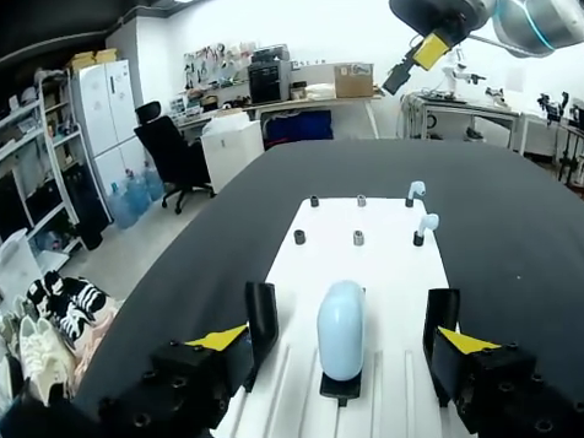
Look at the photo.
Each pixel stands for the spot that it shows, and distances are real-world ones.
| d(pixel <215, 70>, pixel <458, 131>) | 3.17 m |
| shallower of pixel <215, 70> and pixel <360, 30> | pixel <360, 30> |
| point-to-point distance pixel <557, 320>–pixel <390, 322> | 0.16 m |
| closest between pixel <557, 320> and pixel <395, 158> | pixel <557, 320> |
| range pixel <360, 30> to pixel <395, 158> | 2.73 m |
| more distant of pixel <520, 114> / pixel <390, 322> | pixel <520, 114> |
